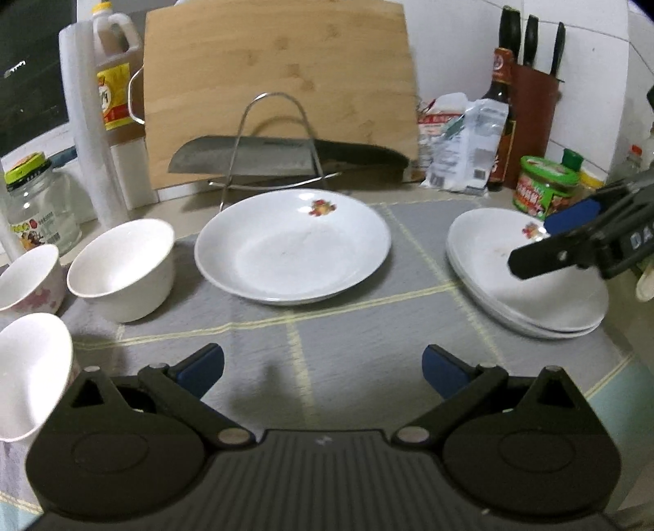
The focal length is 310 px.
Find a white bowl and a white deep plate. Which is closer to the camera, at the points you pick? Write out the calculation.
White bowl: at (123, 273), depth ≈ 26.0 cm
White deep plate: at (282, 248), depth ≈ 30.7 cm
Compare the depths: 26.0 < 30.7
Answer: white bowl
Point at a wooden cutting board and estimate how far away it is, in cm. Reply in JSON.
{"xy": [341, 56], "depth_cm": 31.8}
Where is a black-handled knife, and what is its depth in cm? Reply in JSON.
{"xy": [530, 50], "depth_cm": 34.4}
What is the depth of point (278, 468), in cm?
4.8
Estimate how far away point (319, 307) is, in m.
0.250
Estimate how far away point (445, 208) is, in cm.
38.4
